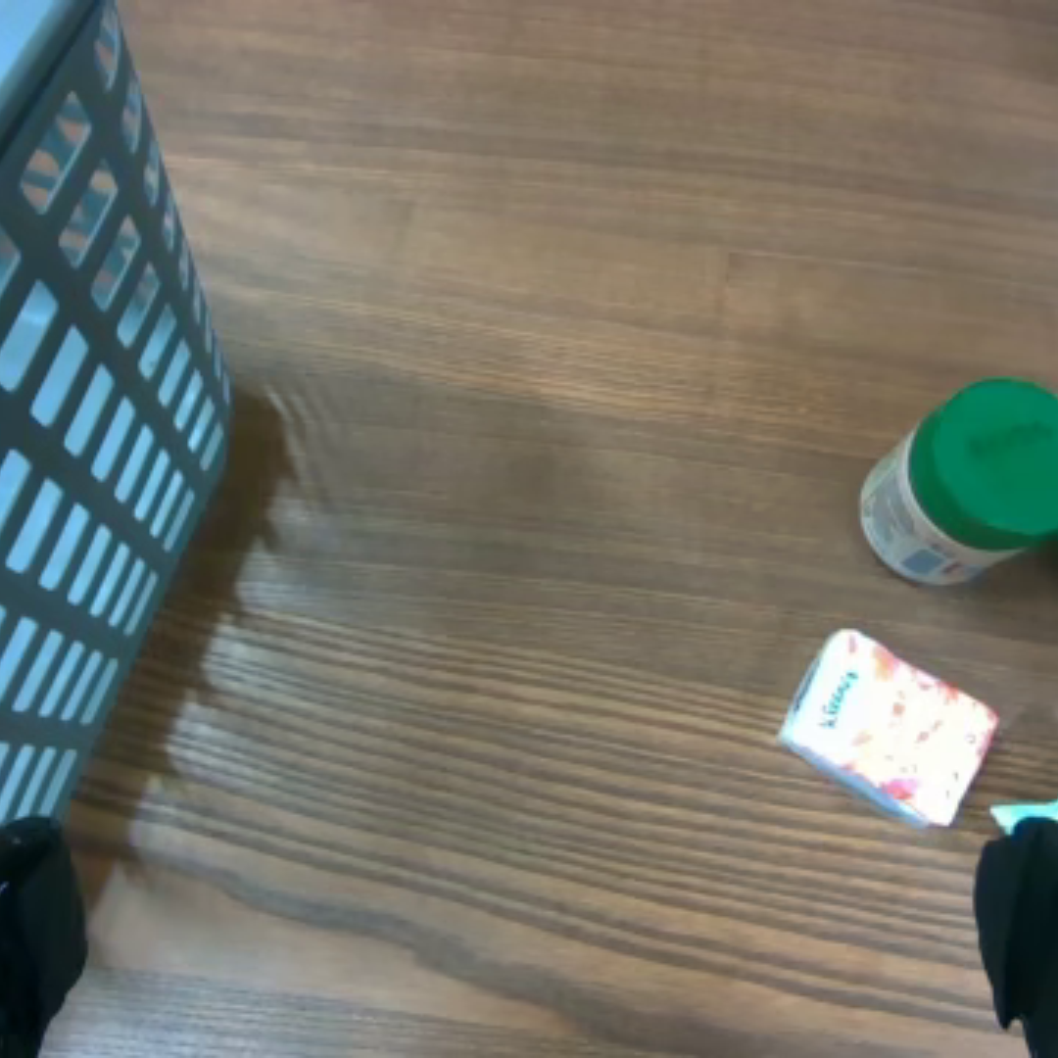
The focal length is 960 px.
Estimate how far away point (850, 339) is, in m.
0.48
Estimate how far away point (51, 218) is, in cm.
22.2
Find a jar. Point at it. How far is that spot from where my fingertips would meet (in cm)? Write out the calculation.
Where the fingertips would meet: at (533, 868), depth ≈ 9.5 cm
Jar: at (974, 489), depth ≈ 36.9 cm
Forward = object depth - fingertip depth = 36.9 - 9.5 = 27.4 cm
Right of the fingertips ≈ 16.8 cm
Down from the fingertips ≈ -5.0 cm
Distance = √(forward² + right² + down²) = √(27.4² + 16.8² + (-5.0)²) = 32.5 cm
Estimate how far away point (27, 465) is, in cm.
24.7
